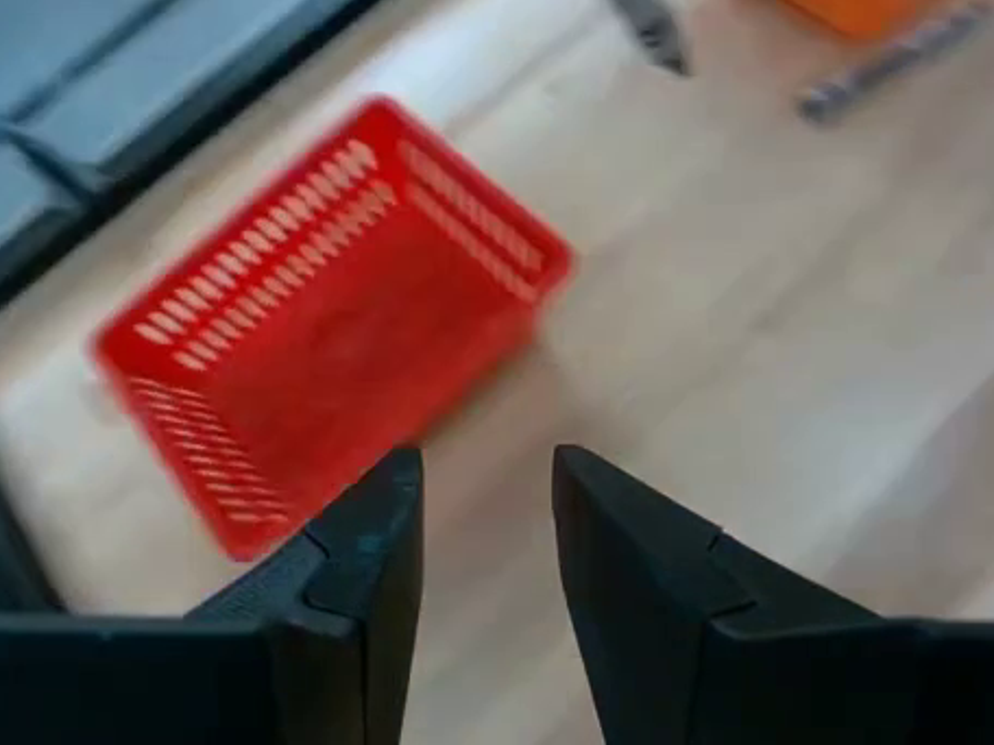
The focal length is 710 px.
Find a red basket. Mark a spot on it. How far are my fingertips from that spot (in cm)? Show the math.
Where the fingertips would meet: at (497, 482), depth ≈ 11.0 cm
Red basket: at (323, 327), depth ≈ 31.0 cm
Forward = object depth - fingertip depth = 31.0 - 11.0 = 20.0 cm
Right of the fingertips ≈ -5.7 cm
Down from the fingertips ≈ -3.3 cm
Distance = √(forward² + right² + down²) = √(20.0² + (-5.7)² + (-3.3)²) = 21.1 cm
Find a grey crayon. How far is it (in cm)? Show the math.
Pixel: (827, 101)
Opposite edges: (803, 114), (993, 11)
Size in the image = √((993 - 803)² + (114 - 11)²) = 216 px
True size ≈ 9.2 cm
Depth = focal length × true size / size in the image = 710 × 9.2 / 216 = 30.2 cm
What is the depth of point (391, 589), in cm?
6.8
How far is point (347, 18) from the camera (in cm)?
36.6
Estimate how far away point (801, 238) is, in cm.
28.3
